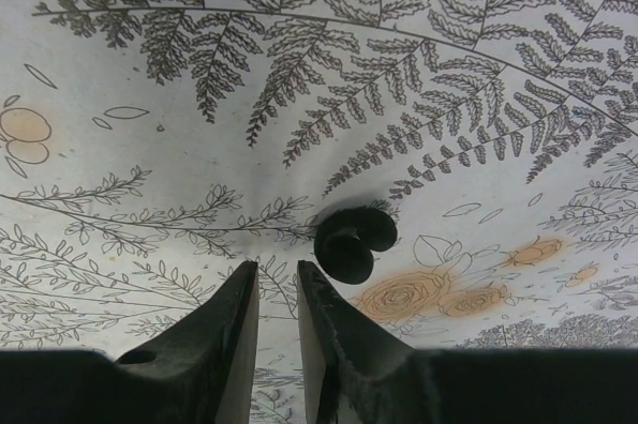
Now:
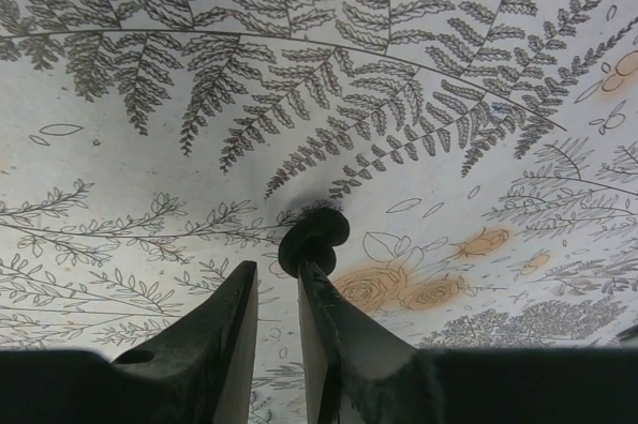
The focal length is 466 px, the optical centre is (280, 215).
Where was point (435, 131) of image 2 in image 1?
[509, 134]
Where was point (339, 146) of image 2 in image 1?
[408, 144]
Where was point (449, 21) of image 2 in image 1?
[547, 17]
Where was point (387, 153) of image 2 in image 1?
[455, 155]
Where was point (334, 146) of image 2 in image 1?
[403, 144]
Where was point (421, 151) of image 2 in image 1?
[491, 154]
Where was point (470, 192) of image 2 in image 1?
[531, 199]
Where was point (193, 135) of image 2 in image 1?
[261, 125]
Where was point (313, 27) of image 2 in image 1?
[404, 16]
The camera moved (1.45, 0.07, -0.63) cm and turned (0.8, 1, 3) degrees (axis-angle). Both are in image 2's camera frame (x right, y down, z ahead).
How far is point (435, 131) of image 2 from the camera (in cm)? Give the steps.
Same point in image 1: (509, 134)
Lens distortion: small
Corrected for the turn = (509, 134) rotated by (-0.8, -1, -3) degrees = (494, 130)
Shift in x = 494 − 435 = 59 px
Pixels from centre = 494 − 280 = 214 px
Depth = (focal length × move right − pixels from centre × move ahead) / shift = (466 × 1.45 − 214 × (-0.63)) / 59 = (675.7 − (-134.82)) / 59 = 810.52 / 59 = 13.7 cm
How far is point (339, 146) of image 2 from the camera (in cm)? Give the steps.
Same point in image 1: (408, 144)
Lens distortion: small
Corrected for the turn = (408, 144) rotated by (-0.8, -1, -3) degrees = (395, 145)
Shift in x = 395 − 339 = 56 px
Pixels from centre = 395 − 280 = 115 px
Depth = (focal length × move right − pixels from centre × move ahead) / shift = (466 × 1.45 − 115 × (-0.63)) / 56 = (675.7 − (-72.45)) / 56 = 748.15 / 56 = 13.4 cm
